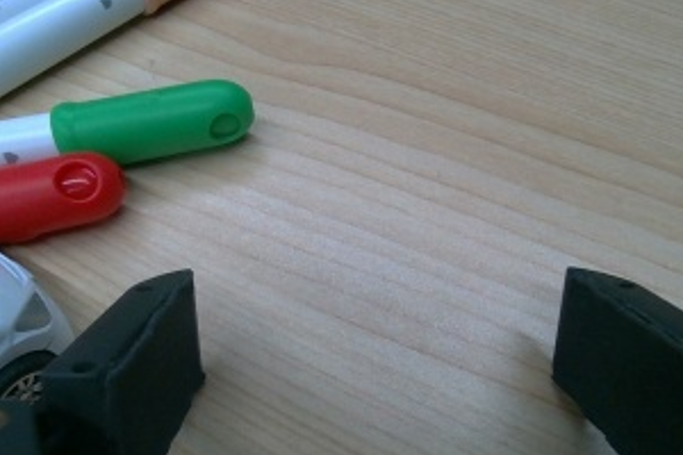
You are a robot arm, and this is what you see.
If things can only be pushed leftward in the camera's view, which of the green-capped marker located at (155, 123) or the red-capped marker located at (1, 205) should be pushed to widen the gap between them?
Answer:
the red-capped marker
Rejecting the object shown higher in the frame, which of the green-capped marker located at (155, 123) or the red-capped marker located at (1, 205) would be chosen?
Answer:
the red-capped marker
Turn the picture a quarter turn clockwise: would the green-capped marker located at (155, 123) be above or below the red-capped marker located at (1, 205)?
Answer:
below
